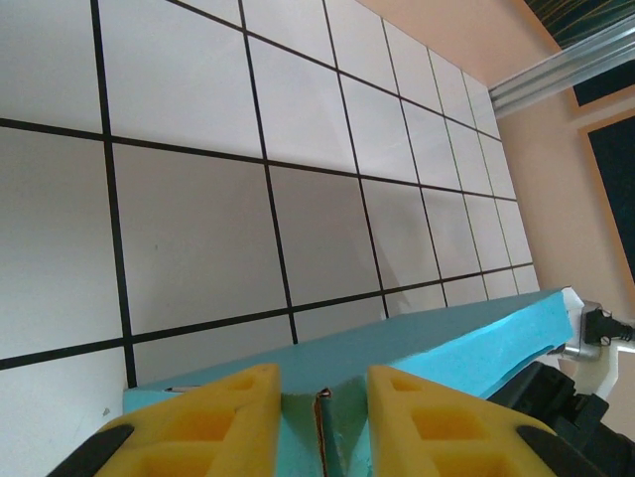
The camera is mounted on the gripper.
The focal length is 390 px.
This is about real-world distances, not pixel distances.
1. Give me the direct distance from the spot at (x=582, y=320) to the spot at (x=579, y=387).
I'd say 4.4 centimetres.
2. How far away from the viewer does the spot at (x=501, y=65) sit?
Roughly 58.4 centimetres.
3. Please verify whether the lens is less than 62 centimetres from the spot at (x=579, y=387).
Yep
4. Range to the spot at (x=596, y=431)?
Close to 24.2 centimetres.
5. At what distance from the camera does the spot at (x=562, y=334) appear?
Somewhere near 20.4 centimetres.
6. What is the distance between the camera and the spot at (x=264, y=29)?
About 29.6 centimetres from the camera.
